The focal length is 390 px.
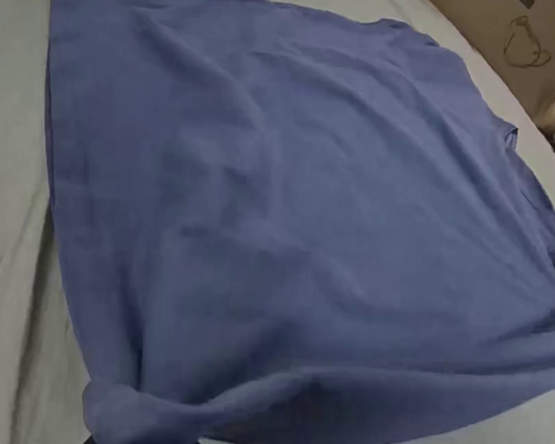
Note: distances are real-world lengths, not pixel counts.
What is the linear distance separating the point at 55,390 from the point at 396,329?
192mm

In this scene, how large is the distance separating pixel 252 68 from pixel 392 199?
0.502ft

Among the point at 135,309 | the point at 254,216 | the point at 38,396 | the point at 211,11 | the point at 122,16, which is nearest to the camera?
the point at 38,396

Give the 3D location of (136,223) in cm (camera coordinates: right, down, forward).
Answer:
(-7.3, 0.0, 19.3)

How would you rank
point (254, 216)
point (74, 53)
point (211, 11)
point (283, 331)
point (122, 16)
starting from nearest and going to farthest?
point (283, 331)
point (254, 216)
point (74, 53)
point (122, 16)
point (211, 11)

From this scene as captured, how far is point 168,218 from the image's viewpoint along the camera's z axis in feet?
0.66

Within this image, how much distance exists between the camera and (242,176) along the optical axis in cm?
23.7

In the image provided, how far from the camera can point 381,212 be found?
0.931 feet

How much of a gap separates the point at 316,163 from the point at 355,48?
23.3 cm

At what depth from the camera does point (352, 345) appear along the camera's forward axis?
0.681 feet

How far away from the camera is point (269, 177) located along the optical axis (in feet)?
0.81

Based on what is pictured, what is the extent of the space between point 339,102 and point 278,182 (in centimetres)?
13.1

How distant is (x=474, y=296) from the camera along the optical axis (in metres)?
0.29

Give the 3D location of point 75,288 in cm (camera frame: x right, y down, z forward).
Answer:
(-9.4, 3.1, 16.3)

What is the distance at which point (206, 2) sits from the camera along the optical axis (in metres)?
0.38

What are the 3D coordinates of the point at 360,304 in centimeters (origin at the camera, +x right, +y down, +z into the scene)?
(5.0, 4.6, 22.5)

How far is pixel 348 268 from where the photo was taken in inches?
9.31

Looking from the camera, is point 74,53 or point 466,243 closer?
point 74,53

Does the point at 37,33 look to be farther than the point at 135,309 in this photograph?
Yes

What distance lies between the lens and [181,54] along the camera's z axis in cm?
29.0

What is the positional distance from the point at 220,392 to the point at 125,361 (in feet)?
0.15

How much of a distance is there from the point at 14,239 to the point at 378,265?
0.713ft

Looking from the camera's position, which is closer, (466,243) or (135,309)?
(135,309)
